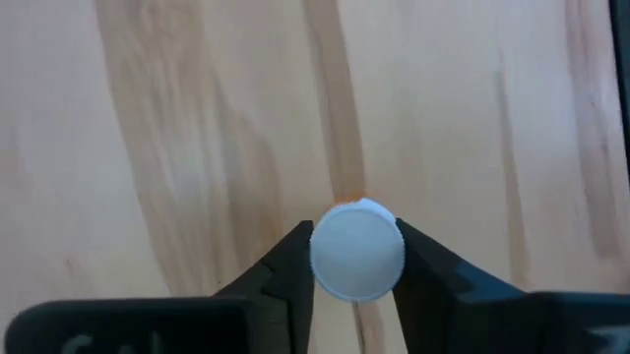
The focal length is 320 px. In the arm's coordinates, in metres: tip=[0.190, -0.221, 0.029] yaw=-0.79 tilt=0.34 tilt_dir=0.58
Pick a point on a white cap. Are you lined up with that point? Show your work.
White cap: at (325, 258)
Where the gripper would land: (347, 235)
Error right in the picture ≈ -0.011 m
Error up in the picture ≈ 0.001 m
Picture right, in the arm's axes = (cos(yaw), sin(yaw)) = (cos(-0.79), sin(-0.79)) = (0.704, -0.710)
Picture up, in the arm's axes = (-sin(yaw), cos(yaw)) = (0.710, 0.704)
Move = error right × picture right + error up × picture up = -0.011 × (0.704, -0.710) + 0.001 × (0.710, 0.704) = (-0.007, 0.009) m
Target = tip + move = (0.190, -0.221) + (-0.007, 0.009) = (0.183, -0.212) m
Distance to move = √((-0.007)² + 0.009²) = 0.011 m
Lined up (within 0.02 m)? 0.011 < 0.02, so yes
